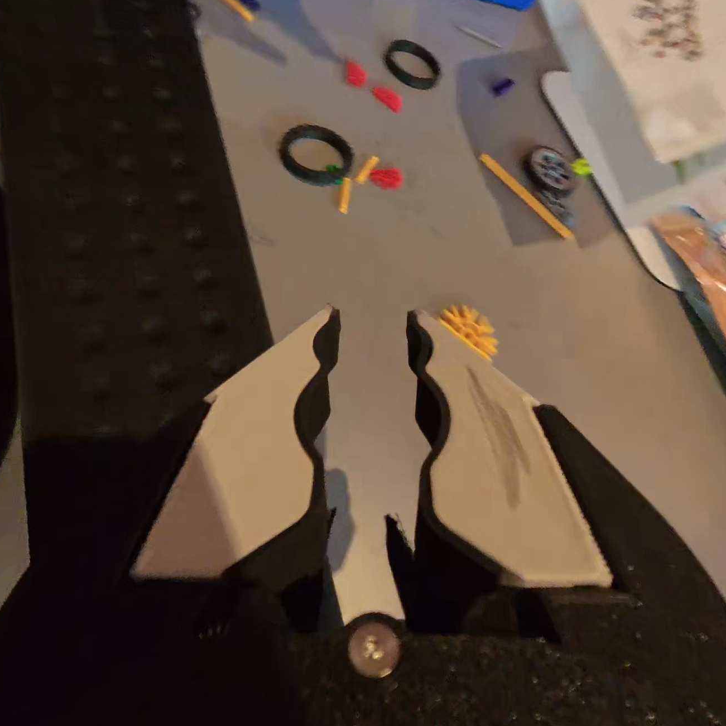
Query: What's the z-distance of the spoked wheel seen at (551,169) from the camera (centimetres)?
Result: 34.4 centimetres
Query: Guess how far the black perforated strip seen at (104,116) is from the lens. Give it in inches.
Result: 8.8 inches
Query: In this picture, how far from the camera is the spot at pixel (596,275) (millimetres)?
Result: 322 millimetres
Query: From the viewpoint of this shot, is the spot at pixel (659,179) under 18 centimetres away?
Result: No
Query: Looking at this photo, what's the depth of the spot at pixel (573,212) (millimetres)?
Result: 341 millimetres
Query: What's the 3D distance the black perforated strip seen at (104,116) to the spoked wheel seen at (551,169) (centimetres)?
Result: 30.0 centimetres
